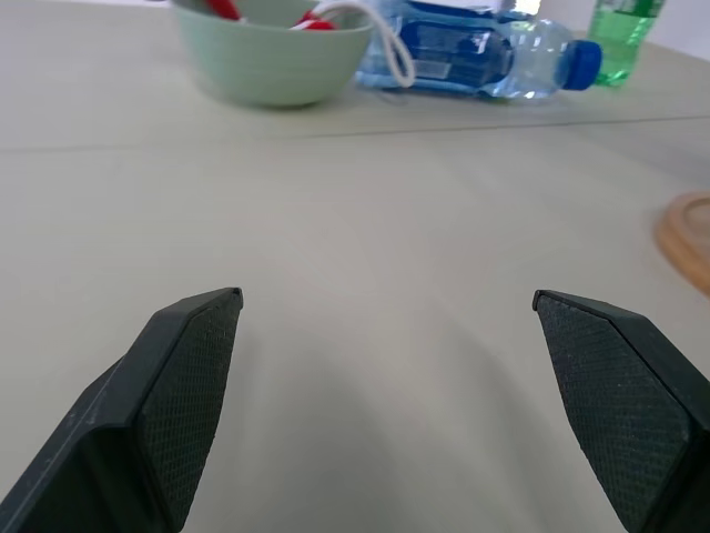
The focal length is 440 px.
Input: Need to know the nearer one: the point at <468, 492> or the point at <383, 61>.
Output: The point at <468, 492>.
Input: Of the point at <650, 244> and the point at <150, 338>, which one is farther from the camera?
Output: The point at <650, 244>.
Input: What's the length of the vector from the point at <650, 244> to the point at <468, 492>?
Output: 18.2 cm.
